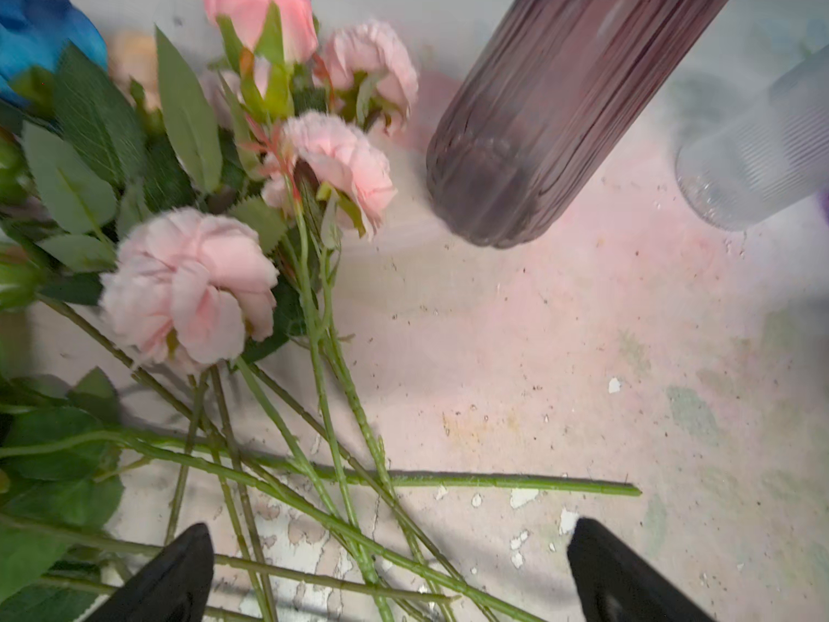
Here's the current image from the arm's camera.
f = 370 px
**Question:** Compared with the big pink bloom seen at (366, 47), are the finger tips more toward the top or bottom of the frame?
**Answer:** bottom

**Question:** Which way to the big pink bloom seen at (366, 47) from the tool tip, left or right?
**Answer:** left

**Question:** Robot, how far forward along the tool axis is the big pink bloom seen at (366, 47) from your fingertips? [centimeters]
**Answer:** 20.7

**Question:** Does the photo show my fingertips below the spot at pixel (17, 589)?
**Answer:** no

